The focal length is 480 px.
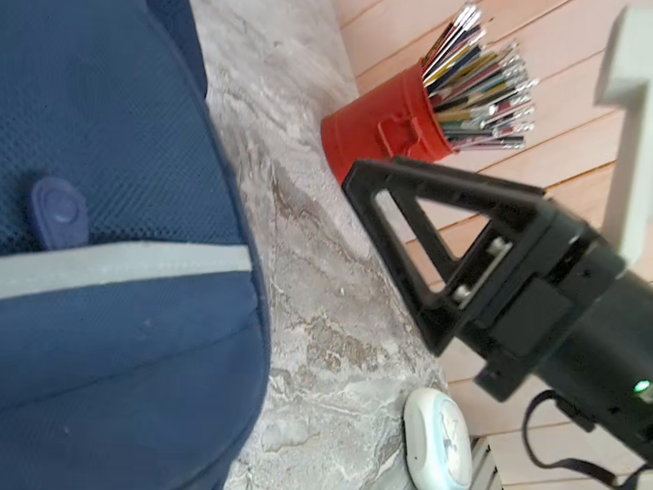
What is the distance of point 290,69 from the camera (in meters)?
0.51

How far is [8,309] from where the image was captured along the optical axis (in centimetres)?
9.0

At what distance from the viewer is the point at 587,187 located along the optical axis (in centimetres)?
60.8

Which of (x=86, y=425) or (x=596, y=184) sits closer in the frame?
(x=86, y=425)

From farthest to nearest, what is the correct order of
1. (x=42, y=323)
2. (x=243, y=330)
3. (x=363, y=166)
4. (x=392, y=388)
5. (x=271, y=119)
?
(x=392, y=388)
(x=271, y=119)
(x=363, y=166)
(x=243, y=330)
(x=42, y=323)

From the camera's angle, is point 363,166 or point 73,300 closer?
point 73,300

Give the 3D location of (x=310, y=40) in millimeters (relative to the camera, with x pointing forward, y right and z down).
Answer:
(570, -20, -214)

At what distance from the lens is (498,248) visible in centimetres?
18.0

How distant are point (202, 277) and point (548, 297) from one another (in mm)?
119

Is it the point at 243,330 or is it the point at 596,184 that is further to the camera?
the point at 596,184

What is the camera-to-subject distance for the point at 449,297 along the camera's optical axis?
0.626 feet

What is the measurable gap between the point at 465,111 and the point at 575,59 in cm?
25.2

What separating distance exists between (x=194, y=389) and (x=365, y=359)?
0.33m

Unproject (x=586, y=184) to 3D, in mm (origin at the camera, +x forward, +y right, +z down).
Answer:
(608, 313, -65)

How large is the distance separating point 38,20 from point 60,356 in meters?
0.09

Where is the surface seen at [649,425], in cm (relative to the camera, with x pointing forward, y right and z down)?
(18.8, 12.5, 6.6)

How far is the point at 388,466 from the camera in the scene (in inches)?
16.84

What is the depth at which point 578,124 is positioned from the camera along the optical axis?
0.61 meters

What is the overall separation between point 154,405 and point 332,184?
0.40 meters

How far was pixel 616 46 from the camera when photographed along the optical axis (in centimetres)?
18.3

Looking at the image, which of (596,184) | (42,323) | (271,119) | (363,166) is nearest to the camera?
(42,323)

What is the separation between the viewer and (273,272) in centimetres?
37.5
